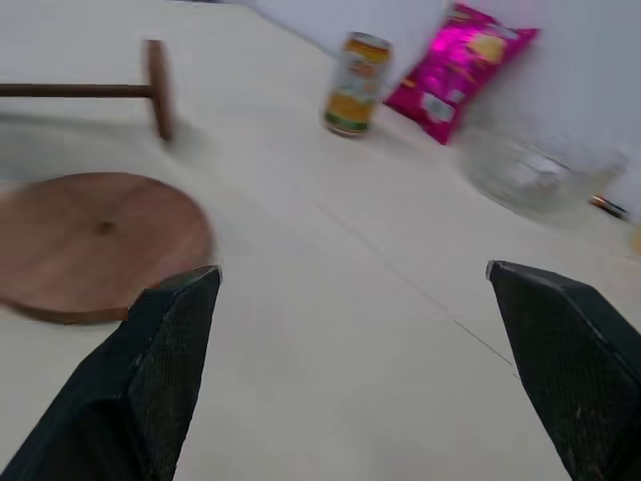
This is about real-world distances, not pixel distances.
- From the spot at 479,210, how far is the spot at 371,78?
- My estimate is 20 cm.
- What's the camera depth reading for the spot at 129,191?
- Maybe 30 cm.
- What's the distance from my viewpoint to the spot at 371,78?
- That's 46 cm.
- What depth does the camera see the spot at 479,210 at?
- The spot at 479,210 sits about 46 cm away.
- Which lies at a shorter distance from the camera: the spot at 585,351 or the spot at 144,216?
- The spot at 585,351.
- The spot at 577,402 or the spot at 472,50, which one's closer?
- The spot at 577,402.
